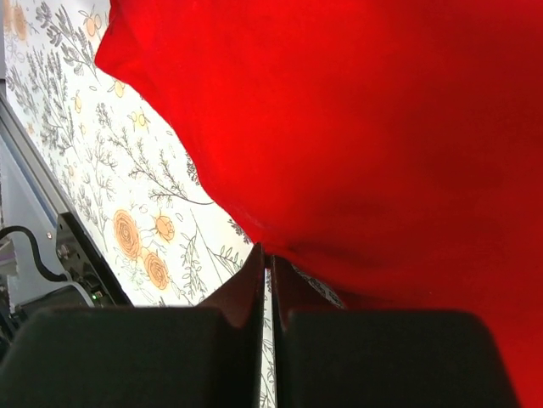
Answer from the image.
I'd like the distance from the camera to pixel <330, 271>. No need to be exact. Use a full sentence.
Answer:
The distance from the camera to pixel <330, 271> is 12 centimetres.
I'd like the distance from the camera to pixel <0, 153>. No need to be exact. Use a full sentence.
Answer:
The distance from the camera to pixel <0, 153> is 44 centimetres.
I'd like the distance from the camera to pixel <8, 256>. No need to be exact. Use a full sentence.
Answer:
The distance from the camera to pixel <8, 256> is 54 centimetres.
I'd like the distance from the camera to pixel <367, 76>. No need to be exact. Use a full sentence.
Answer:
The distance from the camera to pixel <367, 76> is 10 centimetres.
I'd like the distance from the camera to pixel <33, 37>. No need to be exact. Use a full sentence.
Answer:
The distance from the camera to pixel <33, 37> is 28 centimetres.
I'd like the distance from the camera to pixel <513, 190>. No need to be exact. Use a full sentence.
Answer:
The distance from the camera to pixel <513, 190> is 9 centimetres.
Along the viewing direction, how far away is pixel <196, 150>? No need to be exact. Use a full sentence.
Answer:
Measured from the camera, pixel <196, 150> is 15 centimetres away.
